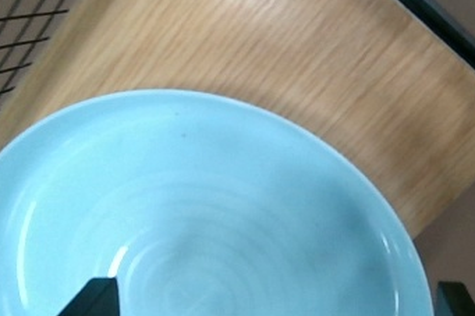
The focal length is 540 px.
> Break down the path from the hand to the plate at (188, 237) into its three gripper-frame parts.
Left 39mm / up 1mm / forward 45mm
